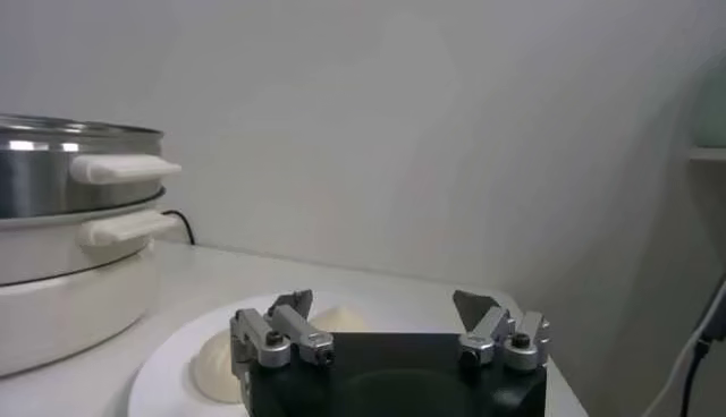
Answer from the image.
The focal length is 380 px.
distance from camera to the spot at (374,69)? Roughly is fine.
roughly 62 cm
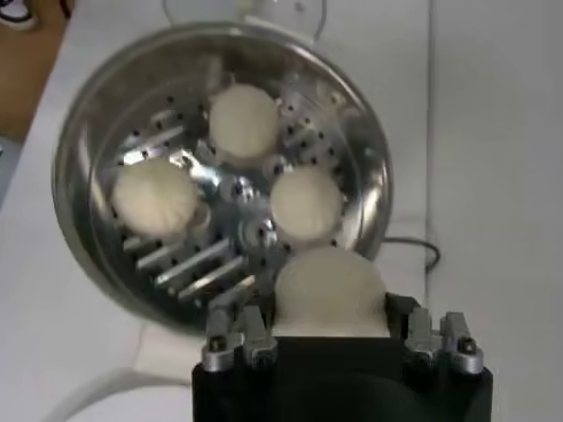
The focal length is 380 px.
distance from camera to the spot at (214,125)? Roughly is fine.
roughly 40 cm
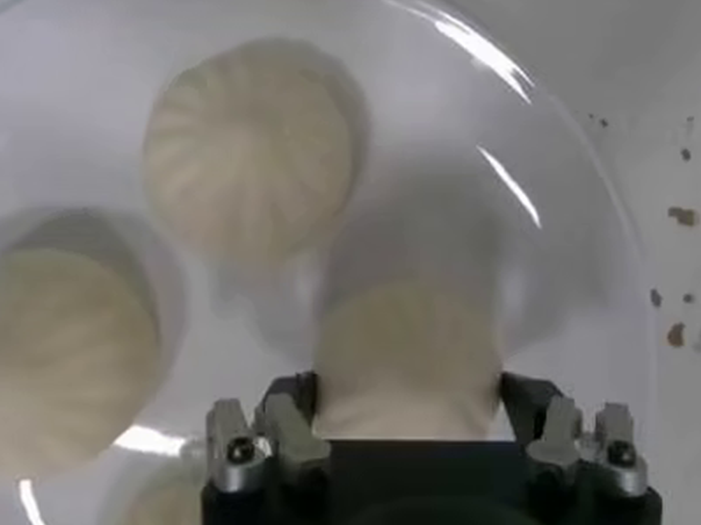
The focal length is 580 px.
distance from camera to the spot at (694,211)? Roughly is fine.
roughly 26 cm
